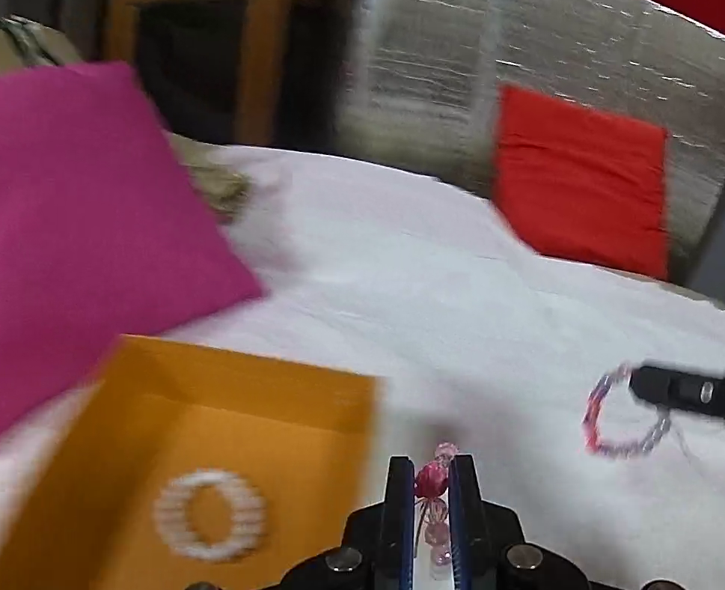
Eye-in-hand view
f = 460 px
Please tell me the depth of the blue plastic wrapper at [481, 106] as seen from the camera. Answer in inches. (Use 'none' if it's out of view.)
none
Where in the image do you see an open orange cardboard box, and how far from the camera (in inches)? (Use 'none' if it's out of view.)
[245, 392], 13.1 inches
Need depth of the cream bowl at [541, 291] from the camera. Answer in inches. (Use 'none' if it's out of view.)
none
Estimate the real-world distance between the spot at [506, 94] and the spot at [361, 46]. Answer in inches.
13.5 inches.
